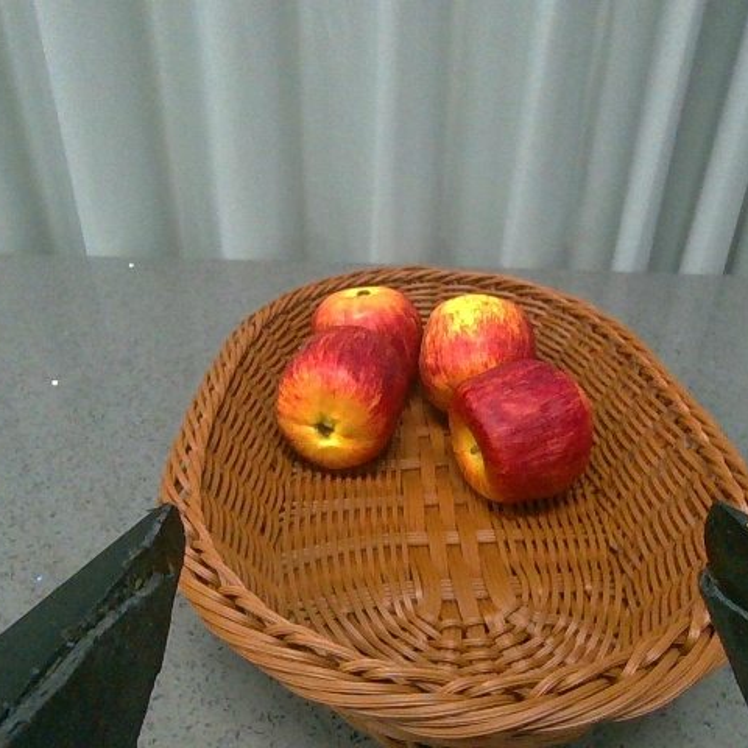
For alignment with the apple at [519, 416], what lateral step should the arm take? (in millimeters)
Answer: right by 56
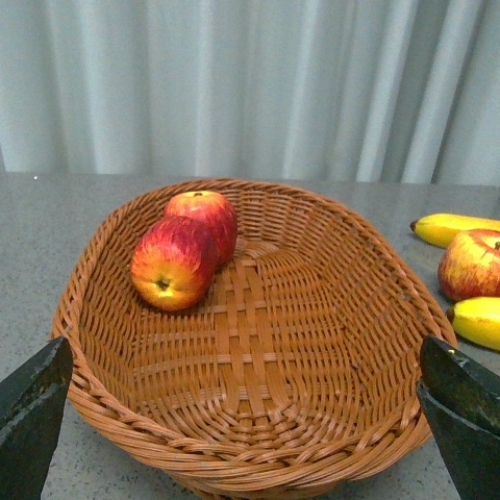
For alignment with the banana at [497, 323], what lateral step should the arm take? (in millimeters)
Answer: right by 217
